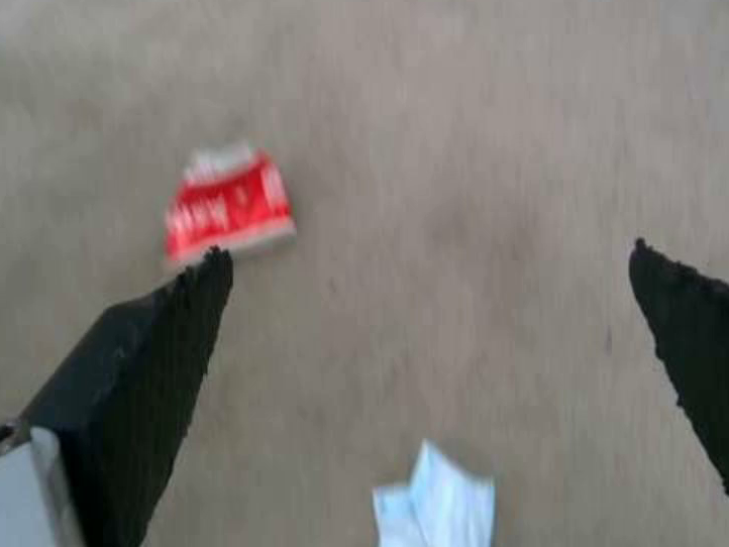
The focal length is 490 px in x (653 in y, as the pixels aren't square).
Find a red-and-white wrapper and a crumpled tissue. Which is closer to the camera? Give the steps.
Red-and-white wrapper: pixel (227, 205), depth ≈ 60.9 cm
Crumpled tissue: pixel (435, 528), depth ≈ 43.1 cm
Comparison: 43.1 < 60.9
Closer: crumpled tissue
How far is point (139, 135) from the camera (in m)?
0.752
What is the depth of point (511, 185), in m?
0.642
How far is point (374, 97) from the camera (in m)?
0.750
